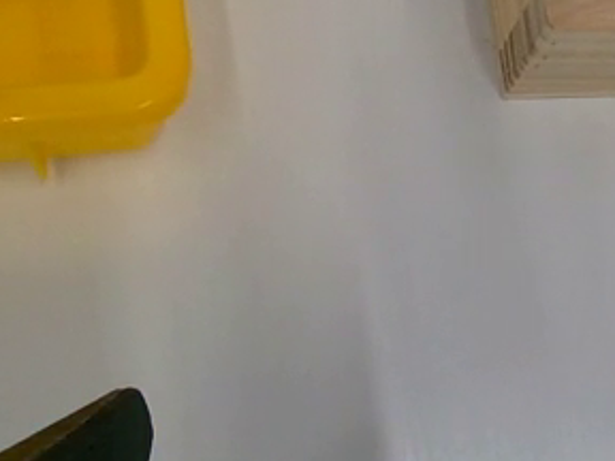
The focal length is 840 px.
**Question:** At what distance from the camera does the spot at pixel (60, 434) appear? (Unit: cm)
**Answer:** 12.1 centimeters.

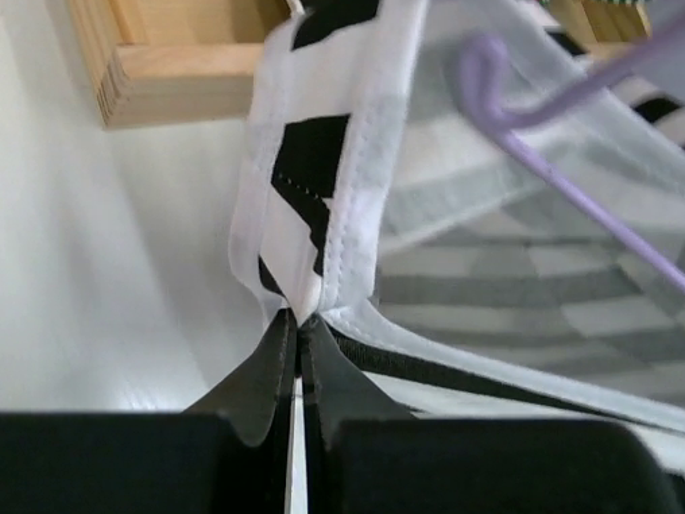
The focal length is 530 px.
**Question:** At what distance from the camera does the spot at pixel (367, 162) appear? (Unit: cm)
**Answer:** 12.1 centimeters.

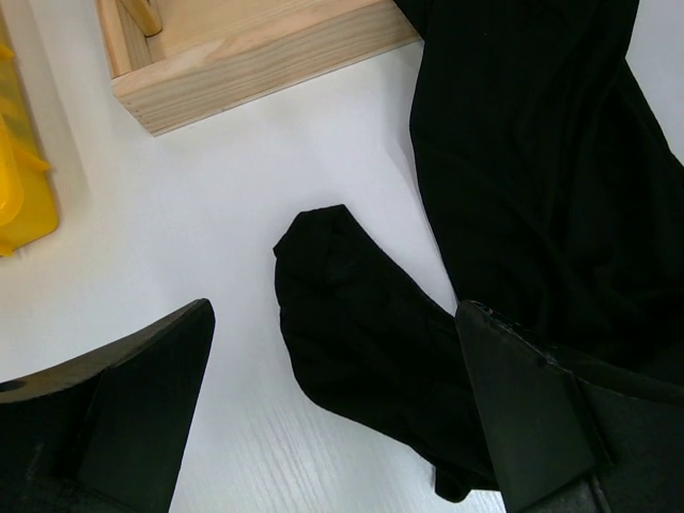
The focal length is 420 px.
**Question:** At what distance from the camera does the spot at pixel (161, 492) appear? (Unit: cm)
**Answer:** 10.6 centimeters.

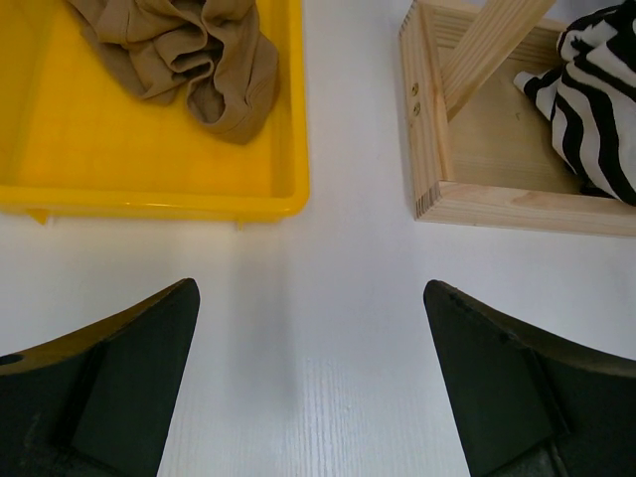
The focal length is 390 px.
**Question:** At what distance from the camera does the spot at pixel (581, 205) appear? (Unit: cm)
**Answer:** 34.9 centimeters.

